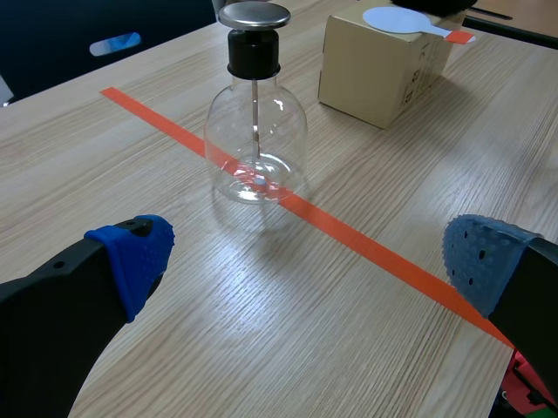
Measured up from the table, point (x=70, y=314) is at 17.5 cm.
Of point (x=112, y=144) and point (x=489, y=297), point (x=112, y=144) is lower.
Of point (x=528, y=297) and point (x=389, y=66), point (x=528, y=297) is higher.
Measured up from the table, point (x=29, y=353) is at 17.9 cm.
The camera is 24.4 cm above the table.
